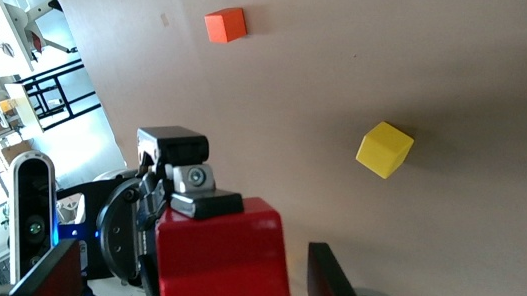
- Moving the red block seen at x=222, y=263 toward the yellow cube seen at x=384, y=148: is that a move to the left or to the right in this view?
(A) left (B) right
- B
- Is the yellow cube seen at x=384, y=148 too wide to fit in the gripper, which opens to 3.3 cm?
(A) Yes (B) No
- A
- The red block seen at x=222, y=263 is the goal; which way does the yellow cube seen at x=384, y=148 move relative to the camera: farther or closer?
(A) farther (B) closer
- B
